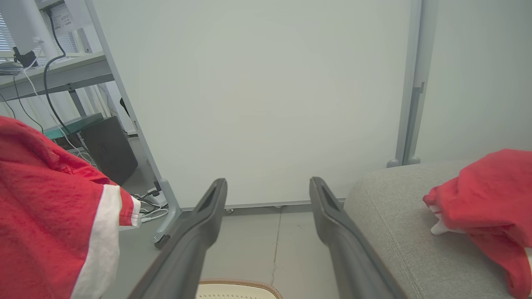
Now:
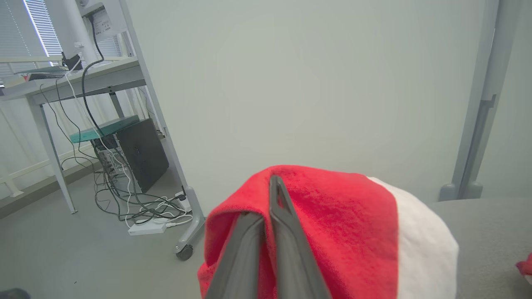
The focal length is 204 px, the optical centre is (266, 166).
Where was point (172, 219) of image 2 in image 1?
[147, 214]
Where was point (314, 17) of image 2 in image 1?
[272, 16]
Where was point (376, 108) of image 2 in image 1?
[330, 96]
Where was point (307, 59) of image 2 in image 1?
[269, 54]
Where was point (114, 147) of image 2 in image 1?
[79, 146]
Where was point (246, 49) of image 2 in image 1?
[213, 44]
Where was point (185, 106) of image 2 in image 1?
[155, 99]
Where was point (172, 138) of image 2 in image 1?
[143, 131]
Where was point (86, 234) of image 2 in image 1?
hidden
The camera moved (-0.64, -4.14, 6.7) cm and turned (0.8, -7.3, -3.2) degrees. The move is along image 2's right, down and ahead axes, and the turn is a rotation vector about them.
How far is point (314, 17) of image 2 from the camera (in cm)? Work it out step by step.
Same point in image 1: (272, 16)
Lens distortion: small
With the camera's turn undone = (272, 16) rotated by (-0.8, 7.3, 3.2) degrees = (306, 20)
Disparity in x = 306 − 314 = -8 px, too small to triangulate
Depth ≈ 52.6 cm
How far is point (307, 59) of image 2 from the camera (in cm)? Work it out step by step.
Same point in image 1: (269, 54)
Lens distortion: small
With the camera's turn undone = (269, 54) rotated by (-0.8, 7.3, 3.2) degrees = (301, 57)
Disparity in x = 301 − 307 = -6 px, too small to triangulate
Depth ≈ 57.3 cm
